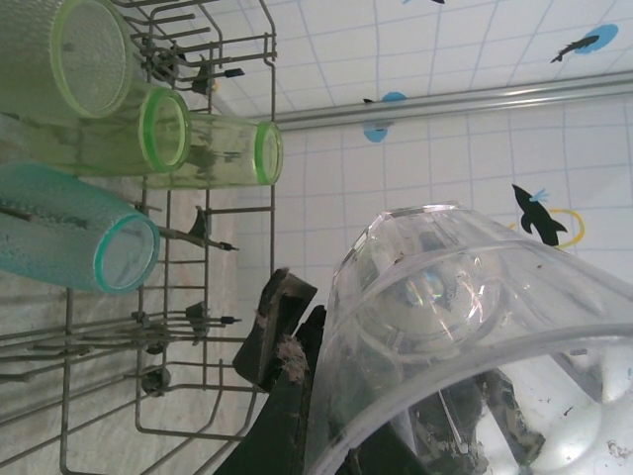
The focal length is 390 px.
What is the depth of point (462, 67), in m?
0.646
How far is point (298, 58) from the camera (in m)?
0.612
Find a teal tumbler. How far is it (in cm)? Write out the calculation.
Pixel: (74, 252)
Endpoints: (62, 285), (85, 184)
Apparent size = sqrt((85 - 62)^2 + (285 - 184)^2) = 104 px
Real size: about 6.5 cm
Distance from the camera = focal length * real size / apparent size = 390 * 6.5 / 104 = 24.4 cm
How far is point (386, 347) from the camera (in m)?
0.082
